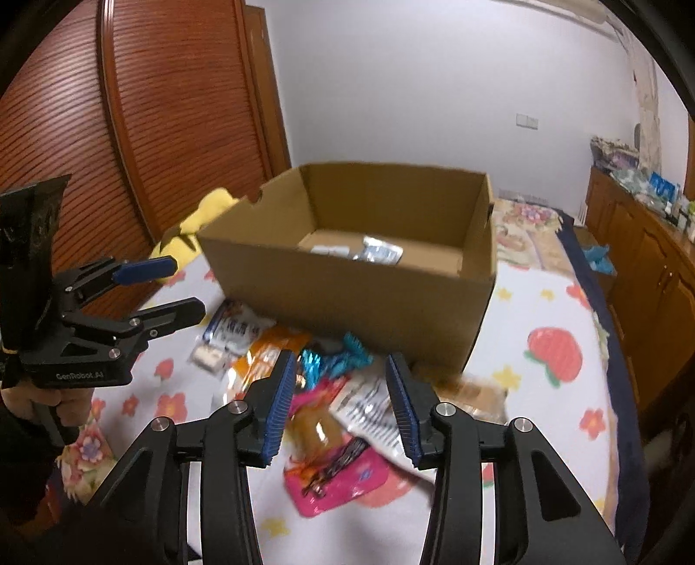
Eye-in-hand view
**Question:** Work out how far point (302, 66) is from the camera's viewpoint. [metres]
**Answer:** 1.561m

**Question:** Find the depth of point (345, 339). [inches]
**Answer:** 9.8in

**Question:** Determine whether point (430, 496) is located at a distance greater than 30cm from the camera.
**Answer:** nope

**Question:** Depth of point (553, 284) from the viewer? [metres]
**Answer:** 0.289m

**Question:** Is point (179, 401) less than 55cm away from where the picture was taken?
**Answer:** yep

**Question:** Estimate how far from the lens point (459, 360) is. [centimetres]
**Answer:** 21.2cm

